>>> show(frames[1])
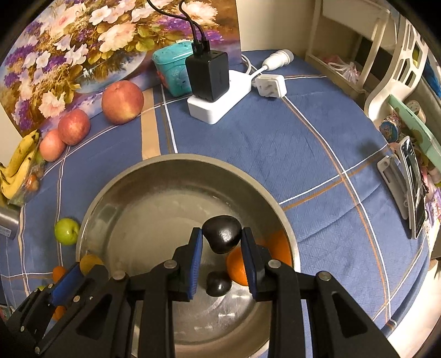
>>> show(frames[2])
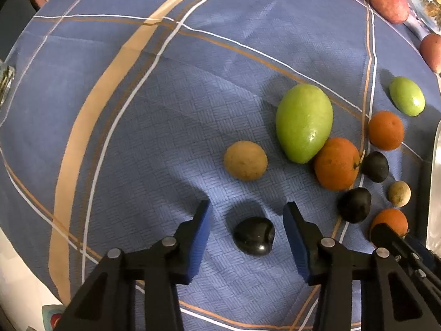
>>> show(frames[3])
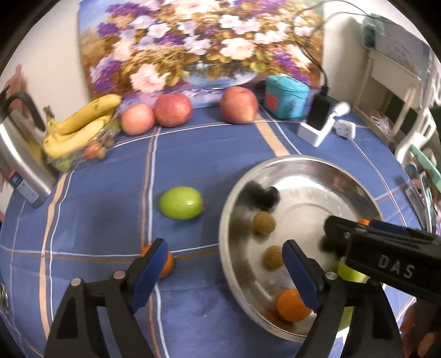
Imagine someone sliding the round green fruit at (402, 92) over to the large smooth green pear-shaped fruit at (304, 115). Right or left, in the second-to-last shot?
Left.

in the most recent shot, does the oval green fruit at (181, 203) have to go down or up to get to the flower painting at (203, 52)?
Up.

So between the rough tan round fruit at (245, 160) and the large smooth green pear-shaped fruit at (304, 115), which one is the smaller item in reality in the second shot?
The rough tan round fruit.

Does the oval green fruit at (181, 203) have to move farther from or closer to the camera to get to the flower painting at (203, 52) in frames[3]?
Farther.

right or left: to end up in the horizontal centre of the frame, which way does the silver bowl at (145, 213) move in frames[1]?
Right.

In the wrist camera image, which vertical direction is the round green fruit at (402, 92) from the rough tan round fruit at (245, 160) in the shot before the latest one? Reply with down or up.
Up.

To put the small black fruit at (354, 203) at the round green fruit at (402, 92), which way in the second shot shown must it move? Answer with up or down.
Up.

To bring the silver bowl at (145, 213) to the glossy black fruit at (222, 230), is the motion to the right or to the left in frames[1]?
Right.

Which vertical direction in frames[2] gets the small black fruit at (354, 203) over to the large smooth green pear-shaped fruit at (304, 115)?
Up.

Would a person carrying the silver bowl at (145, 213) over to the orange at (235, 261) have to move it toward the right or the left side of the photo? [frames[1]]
Right.

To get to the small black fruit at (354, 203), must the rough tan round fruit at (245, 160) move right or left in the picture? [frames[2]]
Right.

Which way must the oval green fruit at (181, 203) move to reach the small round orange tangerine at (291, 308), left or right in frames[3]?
Right.

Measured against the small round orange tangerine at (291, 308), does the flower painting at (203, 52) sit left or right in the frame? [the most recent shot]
Left.

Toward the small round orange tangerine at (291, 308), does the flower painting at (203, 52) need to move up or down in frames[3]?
Down.

